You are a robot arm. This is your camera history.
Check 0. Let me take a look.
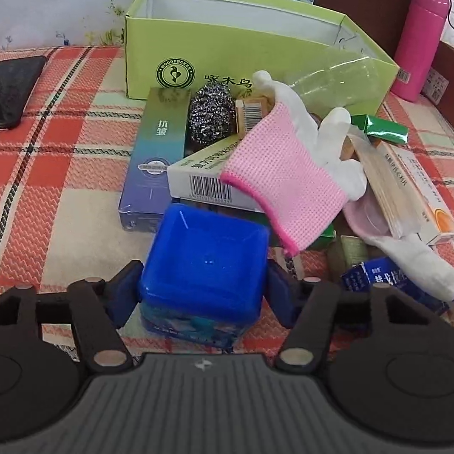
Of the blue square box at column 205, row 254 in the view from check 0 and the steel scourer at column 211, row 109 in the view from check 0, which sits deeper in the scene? steel scourer
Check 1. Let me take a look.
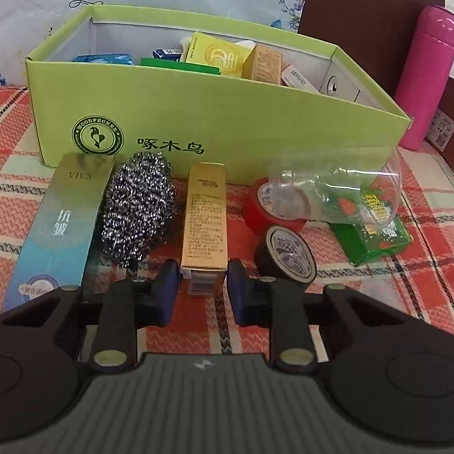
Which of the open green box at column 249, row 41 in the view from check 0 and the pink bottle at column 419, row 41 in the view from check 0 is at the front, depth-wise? open green box
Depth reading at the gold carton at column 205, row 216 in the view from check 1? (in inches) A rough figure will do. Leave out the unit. 7
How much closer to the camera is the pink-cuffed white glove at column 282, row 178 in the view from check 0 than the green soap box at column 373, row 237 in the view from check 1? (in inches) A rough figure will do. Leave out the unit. 2
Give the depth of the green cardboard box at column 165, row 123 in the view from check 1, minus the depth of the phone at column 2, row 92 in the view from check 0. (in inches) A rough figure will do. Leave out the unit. -3
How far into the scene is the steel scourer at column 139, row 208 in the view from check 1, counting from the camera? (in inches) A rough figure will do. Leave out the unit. 7
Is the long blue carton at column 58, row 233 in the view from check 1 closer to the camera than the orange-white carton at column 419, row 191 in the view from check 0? yep
